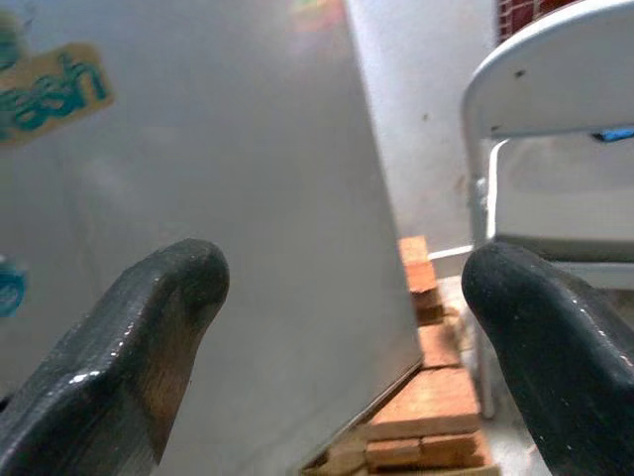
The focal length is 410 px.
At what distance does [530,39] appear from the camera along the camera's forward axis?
1.347 ft

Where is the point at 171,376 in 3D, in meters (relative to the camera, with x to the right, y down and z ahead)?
(-0.027, 0.025, 0.074)

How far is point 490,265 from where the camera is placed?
9.1 centimetres

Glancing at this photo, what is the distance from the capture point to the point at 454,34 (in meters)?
0.819

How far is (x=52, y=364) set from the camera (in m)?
0.058

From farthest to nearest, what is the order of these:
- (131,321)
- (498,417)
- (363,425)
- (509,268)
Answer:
1. (498,417)
2. (363,425)
3. (509,268)
4. (131,321)

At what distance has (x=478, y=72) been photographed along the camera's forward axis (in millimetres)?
454

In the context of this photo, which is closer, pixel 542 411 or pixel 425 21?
pixel 542 411

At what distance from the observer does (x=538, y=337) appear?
7.4 centimetres

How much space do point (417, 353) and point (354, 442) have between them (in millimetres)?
203

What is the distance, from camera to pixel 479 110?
19.67 inches

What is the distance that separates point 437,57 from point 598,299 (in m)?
0.886

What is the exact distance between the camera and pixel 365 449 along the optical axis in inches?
29.77

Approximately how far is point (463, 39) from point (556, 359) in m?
0.905

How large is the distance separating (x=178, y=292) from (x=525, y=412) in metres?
0.073

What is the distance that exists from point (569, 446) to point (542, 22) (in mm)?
461

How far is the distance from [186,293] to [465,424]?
75.4cm

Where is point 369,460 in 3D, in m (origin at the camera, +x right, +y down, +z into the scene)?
(0.098, 0.430, 0.774)

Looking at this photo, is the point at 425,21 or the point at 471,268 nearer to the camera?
the point at 471,268

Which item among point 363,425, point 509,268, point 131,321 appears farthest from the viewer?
point 363,425

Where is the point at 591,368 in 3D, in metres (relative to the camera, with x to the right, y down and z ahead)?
(0.042, 0.020, 0.061)

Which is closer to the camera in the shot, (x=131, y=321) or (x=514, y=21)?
(x=131, y=321)

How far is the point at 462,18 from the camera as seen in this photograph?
80.5 cm
